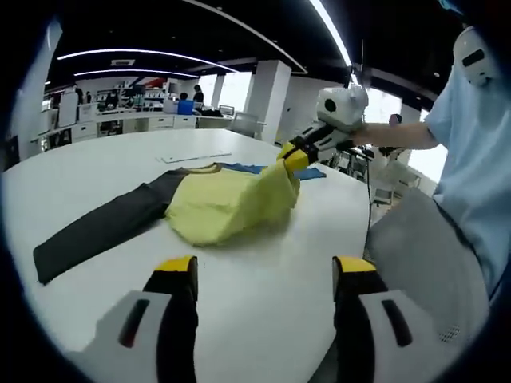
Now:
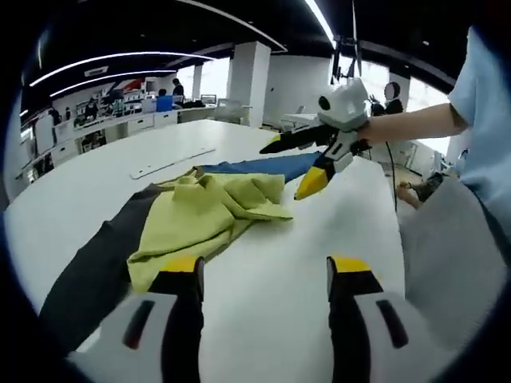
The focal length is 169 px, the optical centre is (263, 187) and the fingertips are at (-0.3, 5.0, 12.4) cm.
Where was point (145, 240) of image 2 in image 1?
[174, 205]
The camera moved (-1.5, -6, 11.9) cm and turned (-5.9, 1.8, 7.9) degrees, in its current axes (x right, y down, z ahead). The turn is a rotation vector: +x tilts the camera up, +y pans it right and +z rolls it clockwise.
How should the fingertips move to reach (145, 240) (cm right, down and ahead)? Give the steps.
Match in image 1: (174, 205)
Lens distortion: too large to triangulate
Estimated depth ≈ 18.6 cm
Right of the camera ≈ -16.6 cm
Down from the camera ≈ 7.5 cm
From the fingertips = (right, down, depth) − fingertips = (-16.6, 7.5, 18.6) − (-0.3, 5.0, 12.4) = (-16.3, 2.5, 6.2) cm
Between the fingers? no
